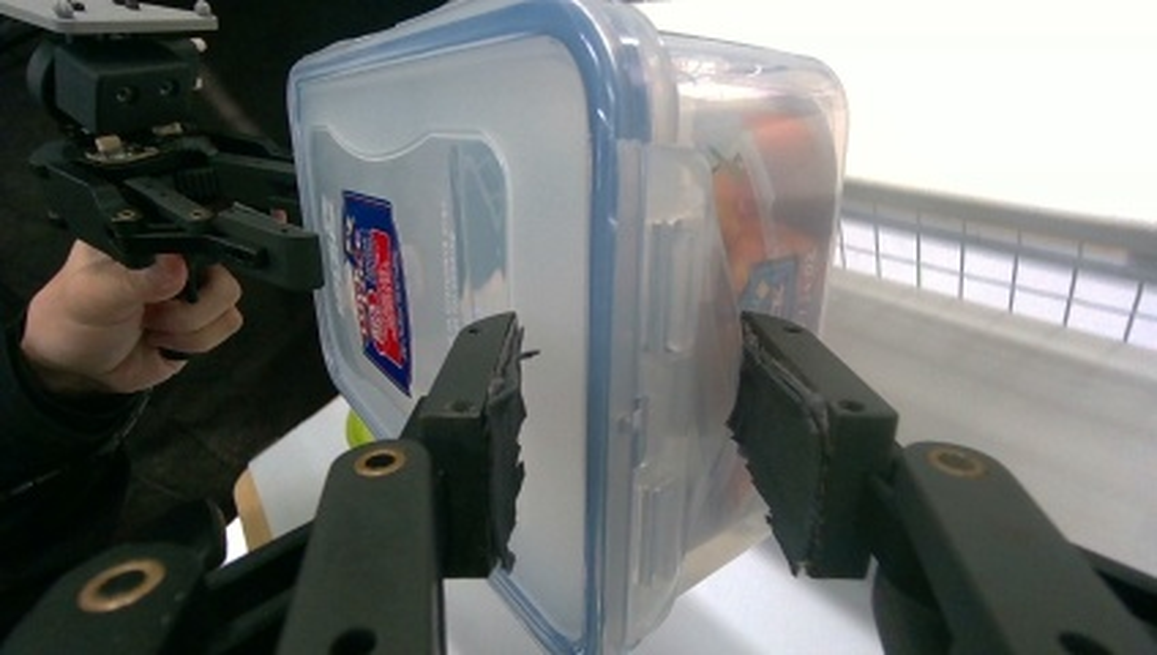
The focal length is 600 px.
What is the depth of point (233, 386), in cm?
118.8
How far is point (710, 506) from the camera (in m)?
0.122
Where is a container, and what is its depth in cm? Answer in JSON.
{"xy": [571, 167], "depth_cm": 9.2}
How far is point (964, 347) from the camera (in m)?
0.326
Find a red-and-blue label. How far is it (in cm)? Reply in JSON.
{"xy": [372, 230], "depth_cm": 20.2}
